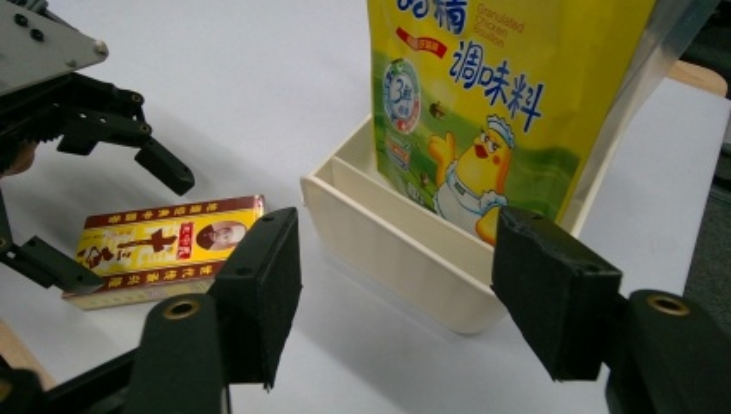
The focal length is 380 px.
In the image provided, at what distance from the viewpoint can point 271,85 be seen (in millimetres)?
365

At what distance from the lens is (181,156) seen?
0.313 meters

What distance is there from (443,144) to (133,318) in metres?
0.219

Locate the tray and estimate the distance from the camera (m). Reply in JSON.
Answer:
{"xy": [406, 250], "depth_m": 0.172}

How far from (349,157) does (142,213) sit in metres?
0.146

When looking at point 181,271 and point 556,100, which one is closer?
point 556,100

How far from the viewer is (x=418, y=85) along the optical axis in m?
0.203

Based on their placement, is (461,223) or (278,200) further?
(278,200)

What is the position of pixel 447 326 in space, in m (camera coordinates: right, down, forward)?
(0.049, 0.072, 0.224)

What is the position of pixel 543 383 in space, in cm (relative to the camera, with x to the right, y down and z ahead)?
(10.3, 10.2, 21.5)

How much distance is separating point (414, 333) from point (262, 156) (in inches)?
7.35

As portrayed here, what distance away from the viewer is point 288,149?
12.51 inches

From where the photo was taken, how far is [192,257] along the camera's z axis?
0.235m

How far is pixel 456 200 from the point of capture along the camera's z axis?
7.99 inches

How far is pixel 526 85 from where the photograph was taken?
14.1cm

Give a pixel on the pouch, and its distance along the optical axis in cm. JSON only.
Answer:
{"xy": [483, 104], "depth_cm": 16.6}

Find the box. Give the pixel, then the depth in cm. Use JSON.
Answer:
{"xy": [162, 247], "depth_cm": 23.8}

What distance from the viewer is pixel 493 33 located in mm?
151

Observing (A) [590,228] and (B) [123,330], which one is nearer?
(B) [123,330]

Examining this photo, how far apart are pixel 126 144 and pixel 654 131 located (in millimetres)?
422
